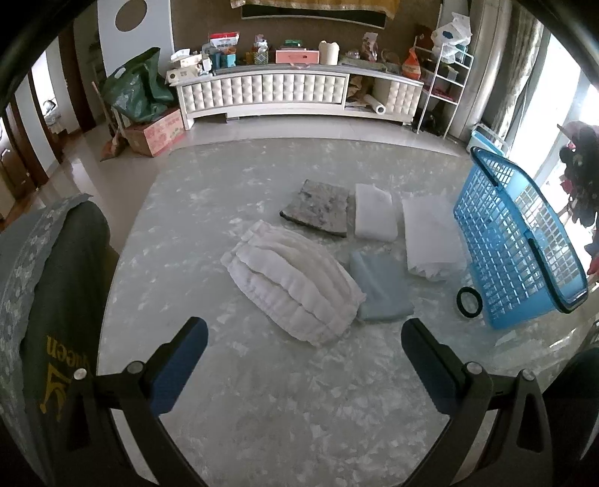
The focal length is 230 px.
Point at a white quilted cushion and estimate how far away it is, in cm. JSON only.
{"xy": [292, 289], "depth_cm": 23.1}
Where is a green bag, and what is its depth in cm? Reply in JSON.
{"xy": [135, 94], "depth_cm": 79.3}
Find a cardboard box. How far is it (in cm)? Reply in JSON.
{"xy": [157, 131], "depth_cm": 104.1}
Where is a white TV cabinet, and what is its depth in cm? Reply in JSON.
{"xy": [296, 94], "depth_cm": 123.4}
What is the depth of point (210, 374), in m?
0.195
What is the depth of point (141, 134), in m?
0.977
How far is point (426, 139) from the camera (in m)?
1.413
